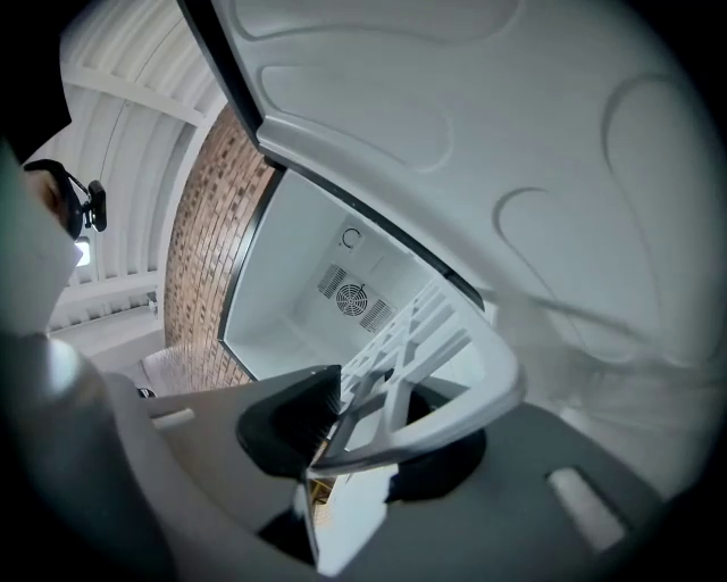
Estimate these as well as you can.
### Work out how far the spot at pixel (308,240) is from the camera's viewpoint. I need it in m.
approx. 0.332 m

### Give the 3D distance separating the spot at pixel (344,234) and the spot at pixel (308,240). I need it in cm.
approx. 9.9 cm

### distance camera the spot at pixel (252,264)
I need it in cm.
approx. 25.0 cm

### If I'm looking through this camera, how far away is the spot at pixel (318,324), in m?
approx. 0.472 m

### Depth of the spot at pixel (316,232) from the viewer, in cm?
approx. 33.4 cm

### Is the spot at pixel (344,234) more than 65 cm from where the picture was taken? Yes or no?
no

